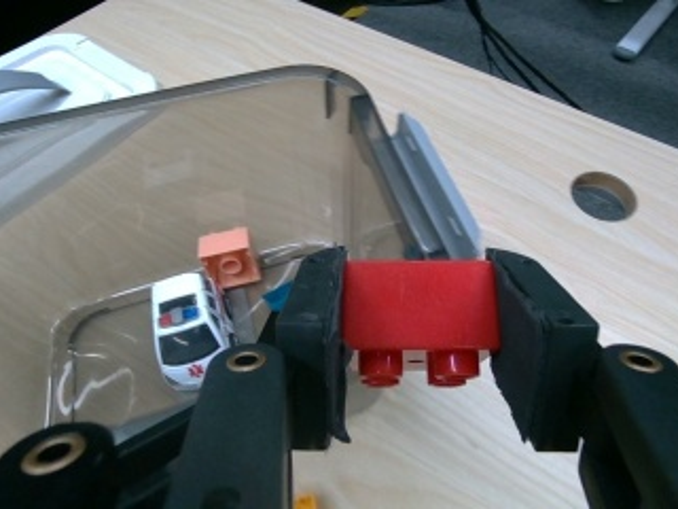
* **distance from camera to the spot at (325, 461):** 0.26 m
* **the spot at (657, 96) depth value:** 1.27 m
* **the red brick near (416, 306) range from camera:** 0.09 m
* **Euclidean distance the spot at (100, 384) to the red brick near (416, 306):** 0.26 m
